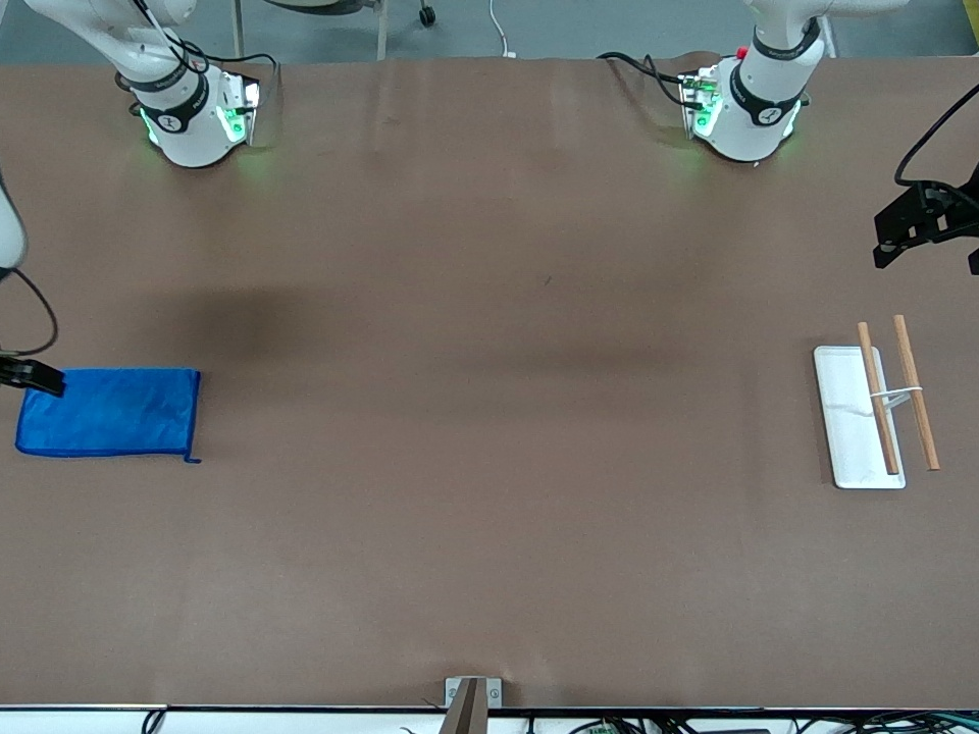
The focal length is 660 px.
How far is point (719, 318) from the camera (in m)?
1.166
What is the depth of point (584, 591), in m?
1.015
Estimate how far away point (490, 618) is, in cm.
100.6
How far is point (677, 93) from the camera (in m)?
1.325
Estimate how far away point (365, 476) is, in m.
1.085
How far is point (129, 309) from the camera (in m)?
1.204
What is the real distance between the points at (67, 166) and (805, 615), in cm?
153.7
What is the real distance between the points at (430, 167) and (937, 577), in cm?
108.7
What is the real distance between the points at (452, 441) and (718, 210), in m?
0.666
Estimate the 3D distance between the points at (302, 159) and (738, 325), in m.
0.878
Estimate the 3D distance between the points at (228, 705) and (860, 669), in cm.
92.5
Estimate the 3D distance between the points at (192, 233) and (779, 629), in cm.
120.6
